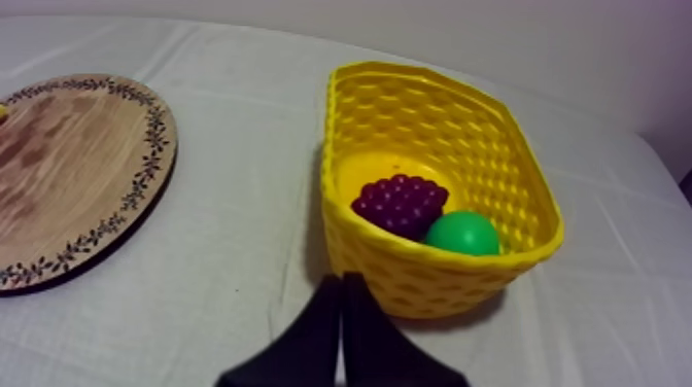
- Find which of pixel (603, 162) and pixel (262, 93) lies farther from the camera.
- pixel (603, 162)
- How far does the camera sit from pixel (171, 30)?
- 54.7 cm
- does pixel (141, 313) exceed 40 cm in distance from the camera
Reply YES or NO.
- NO
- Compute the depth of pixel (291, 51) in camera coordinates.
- 56.4 cm
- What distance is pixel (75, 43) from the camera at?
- 47.6 cm
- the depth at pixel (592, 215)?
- 46.0 cm
